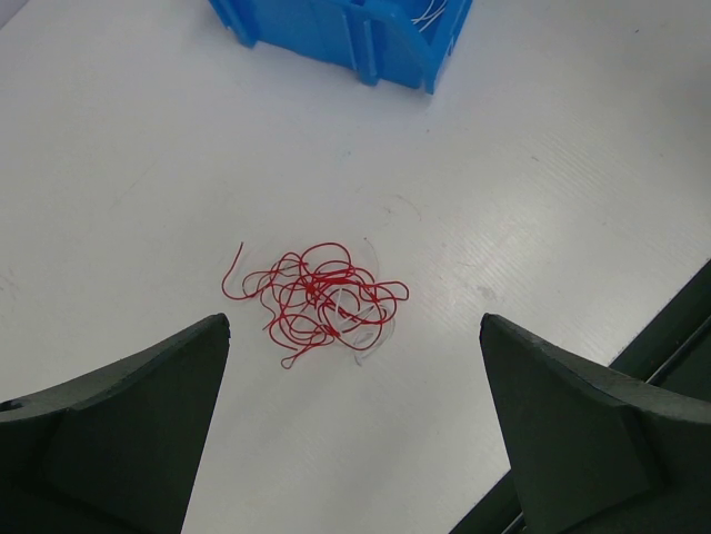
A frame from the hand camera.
The approach depth from the fingertips to the blue divided bin at 398,41 is about 28 centimetres.
Compared with the fingertips, the blue divided bin at 398,41 sits off to the side by 3 centimetres to the right.
